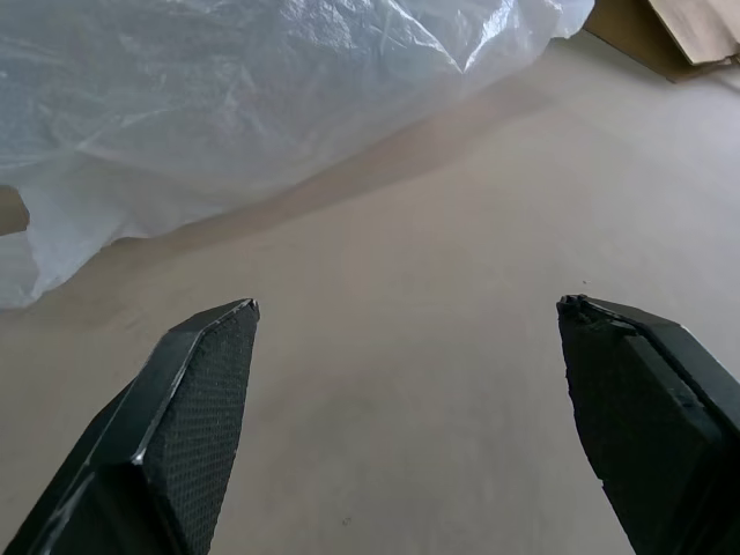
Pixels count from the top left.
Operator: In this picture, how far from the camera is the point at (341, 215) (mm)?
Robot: Looks like 195mm.
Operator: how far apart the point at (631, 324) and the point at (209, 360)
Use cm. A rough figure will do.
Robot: approx 7cm
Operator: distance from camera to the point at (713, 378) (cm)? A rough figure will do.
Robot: It's roughly 6cm from the lens.
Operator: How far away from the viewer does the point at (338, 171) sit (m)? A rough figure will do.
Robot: That's 0.21m.
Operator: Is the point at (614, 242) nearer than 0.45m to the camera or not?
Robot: yes
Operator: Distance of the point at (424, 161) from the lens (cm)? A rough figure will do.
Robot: Estimated at 23cm.
